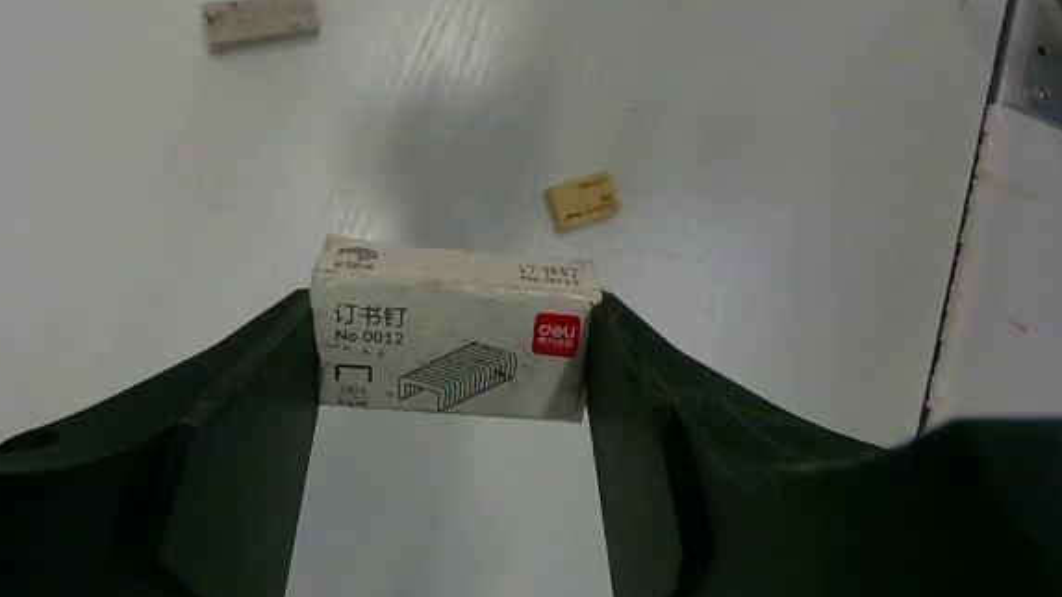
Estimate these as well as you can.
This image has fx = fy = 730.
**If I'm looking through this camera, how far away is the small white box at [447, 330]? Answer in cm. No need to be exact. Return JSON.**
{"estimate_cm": 13}

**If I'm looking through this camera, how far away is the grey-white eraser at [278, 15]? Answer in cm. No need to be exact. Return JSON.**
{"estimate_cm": 35}

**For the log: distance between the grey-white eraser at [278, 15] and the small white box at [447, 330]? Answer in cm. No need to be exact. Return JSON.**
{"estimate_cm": 26}

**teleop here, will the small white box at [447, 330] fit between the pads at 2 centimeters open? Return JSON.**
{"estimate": false}

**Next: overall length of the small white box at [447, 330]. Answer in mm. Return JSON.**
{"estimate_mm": 51}

